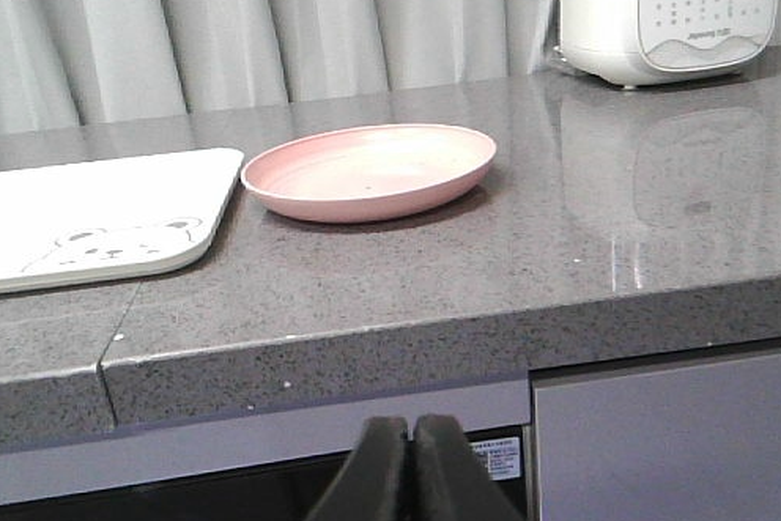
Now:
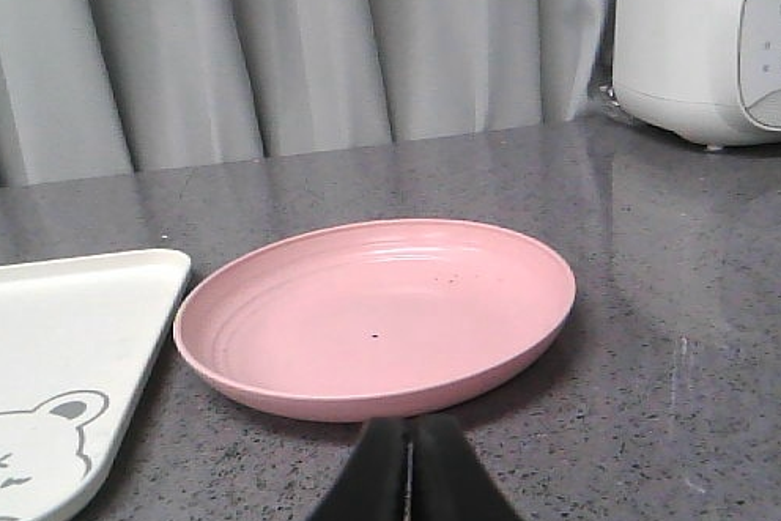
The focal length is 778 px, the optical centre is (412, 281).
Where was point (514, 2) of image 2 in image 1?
out of view
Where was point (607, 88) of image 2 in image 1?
[558, 48]
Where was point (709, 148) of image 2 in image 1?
[625, 88]
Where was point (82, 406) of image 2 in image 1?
[185, 223]
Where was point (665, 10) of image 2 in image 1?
out of view
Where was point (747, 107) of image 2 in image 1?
[646, 53]
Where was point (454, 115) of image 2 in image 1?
[438, 71]
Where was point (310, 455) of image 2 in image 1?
[327, 238]
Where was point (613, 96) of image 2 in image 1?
[562, 54]
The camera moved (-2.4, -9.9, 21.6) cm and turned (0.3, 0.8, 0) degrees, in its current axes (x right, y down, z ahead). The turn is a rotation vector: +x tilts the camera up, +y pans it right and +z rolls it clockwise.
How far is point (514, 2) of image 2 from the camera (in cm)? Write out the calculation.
Match in image 1: out of view, so can't triangulate
Depth ≈ 75.1 cm
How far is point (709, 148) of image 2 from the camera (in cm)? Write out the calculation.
Match in image 1: (625, 88)
Lens distortion: small
With the camera's turn undone = (625, 88) rotated by (-0.3, -0.8, 0) degrees = (613, 93)
Parallax in x = 613 − 709 = -96 px
Pixels from centre = 613 − 412 = 201 px
Depth = (focal length × move right − pixels from centre × move ahead) ÷ parallax = (778 × (-2.4) − 201 × 21.6) ÷ (-96) = (-1867.2 − 4341.6) ÷ (-96) = -6208.8 ÷ (-96) = 64.7 cm
